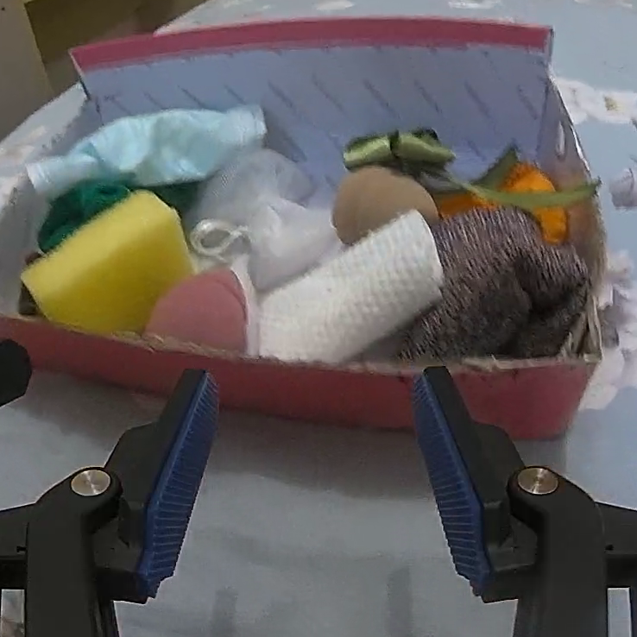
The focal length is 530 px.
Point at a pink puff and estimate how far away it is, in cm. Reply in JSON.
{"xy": [200, 312], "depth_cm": 20.1}
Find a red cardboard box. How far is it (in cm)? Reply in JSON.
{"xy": [318, 399], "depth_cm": 17.7}
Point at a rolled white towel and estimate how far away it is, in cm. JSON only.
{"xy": [352, 289], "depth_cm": 18.8}
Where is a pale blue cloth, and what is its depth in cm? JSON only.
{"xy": [163, 144], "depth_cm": 25.1}
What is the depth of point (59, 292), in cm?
18.6
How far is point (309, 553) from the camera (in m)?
0.156
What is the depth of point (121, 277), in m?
0.203
